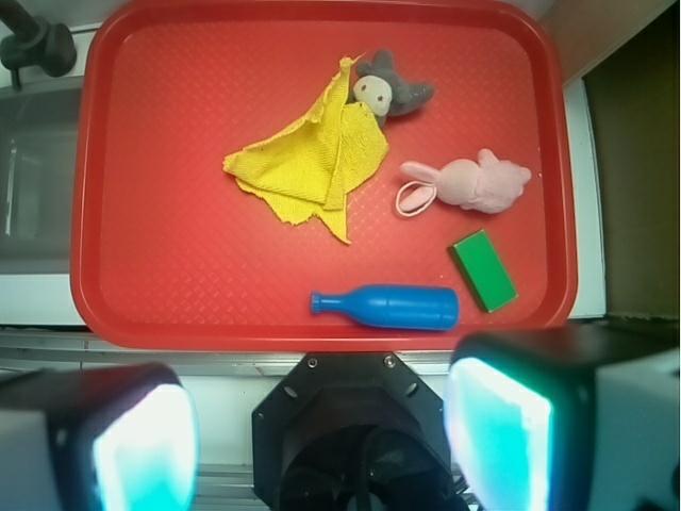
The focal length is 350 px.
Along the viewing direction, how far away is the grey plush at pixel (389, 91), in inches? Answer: roughly 10in
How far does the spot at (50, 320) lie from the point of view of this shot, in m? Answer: roughly 0.29m
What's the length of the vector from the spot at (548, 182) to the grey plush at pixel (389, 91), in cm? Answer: roughly 16cm
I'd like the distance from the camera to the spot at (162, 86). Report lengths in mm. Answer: roughly 298mm
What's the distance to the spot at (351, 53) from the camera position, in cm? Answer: roughly 30cm
